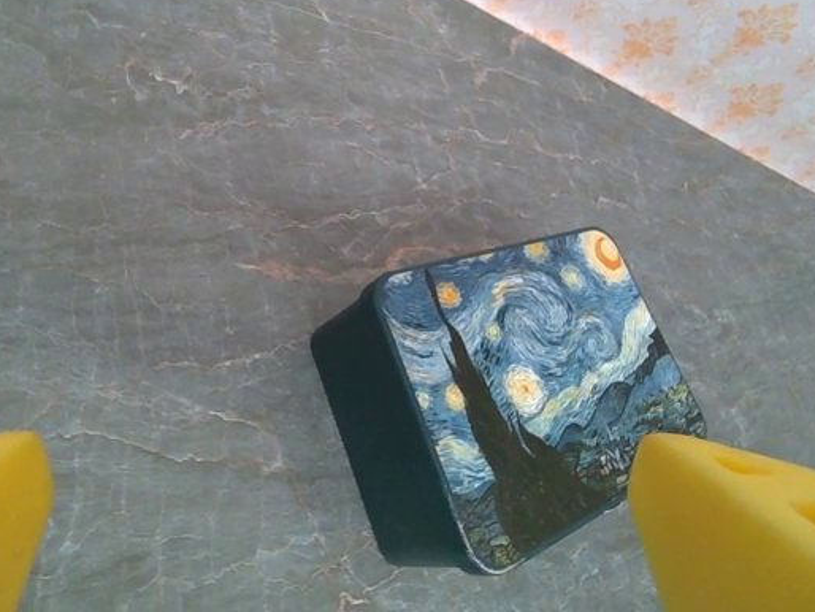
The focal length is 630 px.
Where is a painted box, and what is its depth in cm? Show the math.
Pixel: (495, 381)
Opposite edges: (432, 265), (567, 533)
Span in pixels = √((567 − 432)² + (533 − 265)²) = 300 px
Actual span ≈ 12.6 cm
Depth = focal length × actual span ÷ span in pixels = 630 × 12.6 ÷ 300 = 26.5 cm
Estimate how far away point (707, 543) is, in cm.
7.7
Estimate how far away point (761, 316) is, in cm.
52.7
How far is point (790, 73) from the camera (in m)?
0.589
